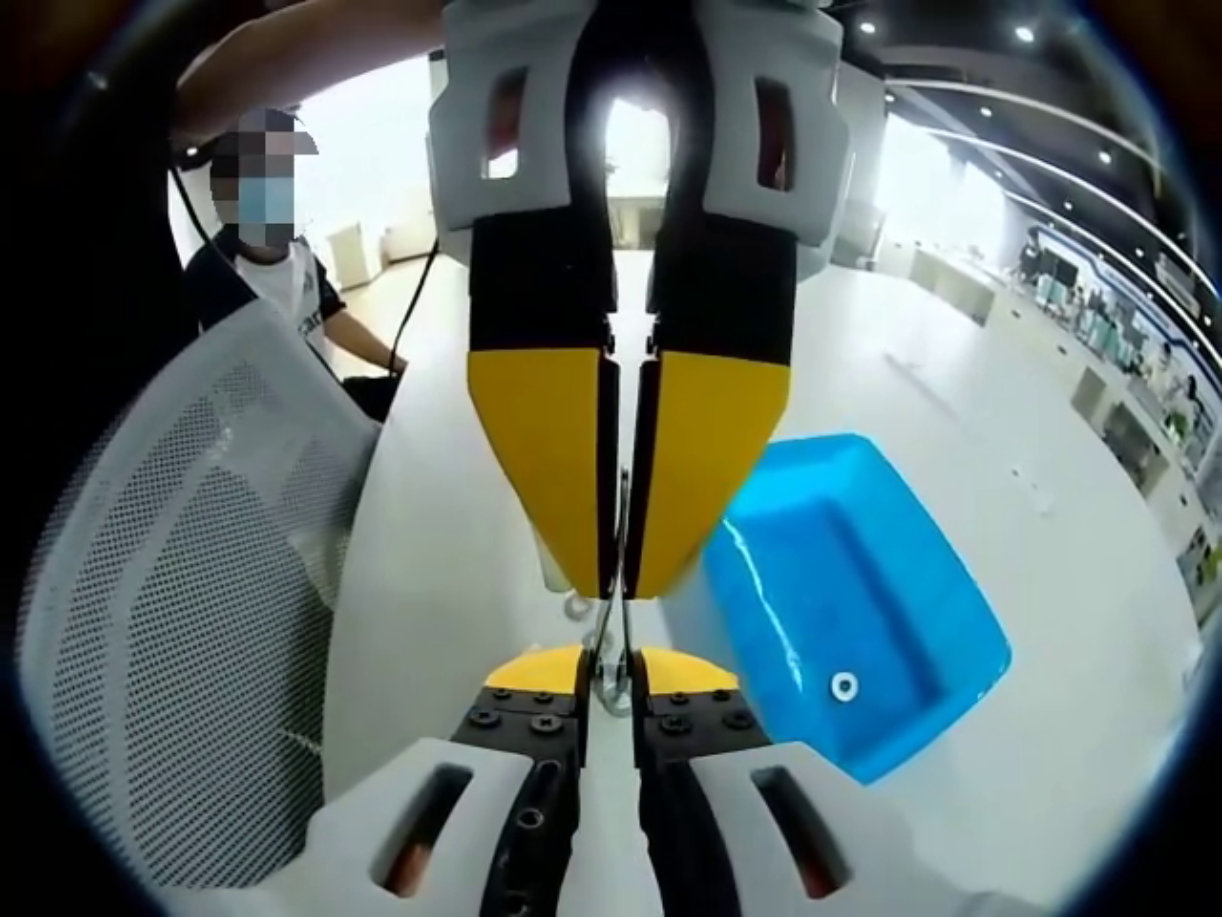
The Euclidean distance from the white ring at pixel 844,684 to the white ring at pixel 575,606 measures 14 cm.
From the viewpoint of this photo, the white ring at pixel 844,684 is 15 cm away.
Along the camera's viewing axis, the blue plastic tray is 17 cm out.
